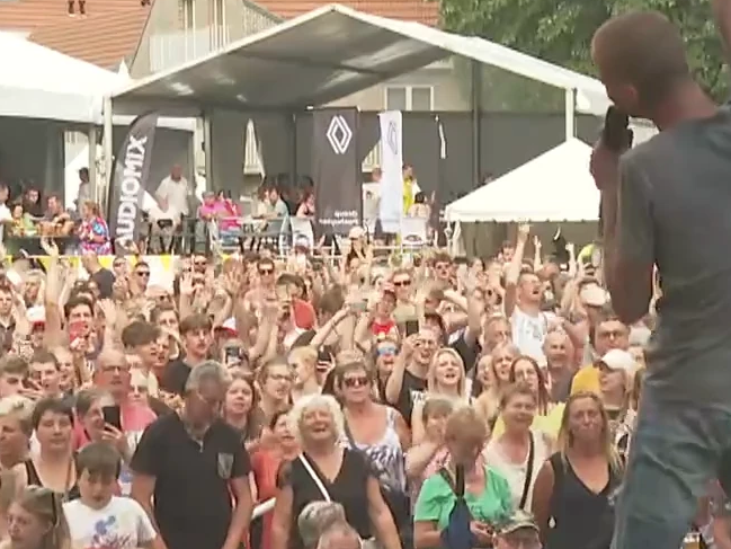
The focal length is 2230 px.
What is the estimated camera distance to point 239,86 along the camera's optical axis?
82.3ft

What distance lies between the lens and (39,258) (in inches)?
657

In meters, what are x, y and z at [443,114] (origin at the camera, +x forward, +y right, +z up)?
(25.21, 0.88, 1.80)

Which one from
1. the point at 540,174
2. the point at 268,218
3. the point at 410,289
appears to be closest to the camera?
the point at 410,289

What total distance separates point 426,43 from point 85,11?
10.0m

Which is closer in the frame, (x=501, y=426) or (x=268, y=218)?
(x=501, y=426)

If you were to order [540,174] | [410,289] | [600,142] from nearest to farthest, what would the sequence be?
[600,142], [410,289], [540,174]

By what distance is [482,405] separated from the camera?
22.5ft

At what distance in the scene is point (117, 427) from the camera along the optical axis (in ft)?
23.6

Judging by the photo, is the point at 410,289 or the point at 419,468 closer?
the point at 419,468

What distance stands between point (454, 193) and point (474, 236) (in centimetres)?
640

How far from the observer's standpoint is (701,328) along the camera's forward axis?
11.3 ft

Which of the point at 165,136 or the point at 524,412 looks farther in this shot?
the point at 165,136

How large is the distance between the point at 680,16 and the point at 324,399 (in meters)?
14.8

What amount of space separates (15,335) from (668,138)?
645 centimetres

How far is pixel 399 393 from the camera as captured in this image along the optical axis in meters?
8.00

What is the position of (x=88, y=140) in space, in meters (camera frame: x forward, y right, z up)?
(24.42, -2.94, 1.43)

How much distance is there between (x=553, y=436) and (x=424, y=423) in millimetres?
429

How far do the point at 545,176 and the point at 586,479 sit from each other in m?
11.1

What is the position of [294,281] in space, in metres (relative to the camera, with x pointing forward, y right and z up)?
(12.54, -0.39, -0.04)

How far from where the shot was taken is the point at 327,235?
64.9ft

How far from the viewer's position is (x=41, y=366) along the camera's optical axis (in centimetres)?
757

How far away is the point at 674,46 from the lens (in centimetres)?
347
